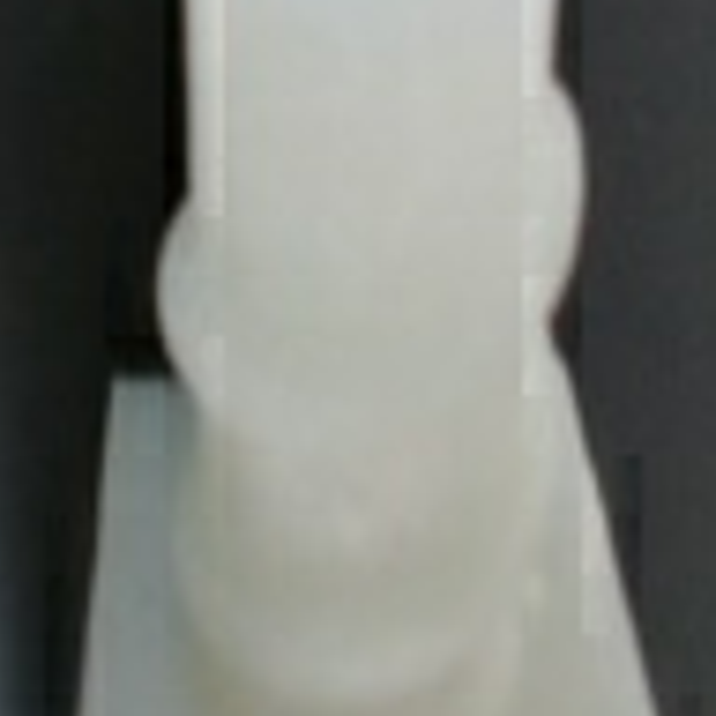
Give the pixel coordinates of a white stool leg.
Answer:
(361, 399)

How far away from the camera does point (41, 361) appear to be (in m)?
0.096

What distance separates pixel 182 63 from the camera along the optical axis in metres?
0.094

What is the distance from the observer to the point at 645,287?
99 millimetres

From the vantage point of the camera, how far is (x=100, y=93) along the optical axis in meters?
0.093

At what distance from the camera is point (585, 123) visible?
0.097 m

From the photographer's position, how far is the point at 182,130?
0.095m
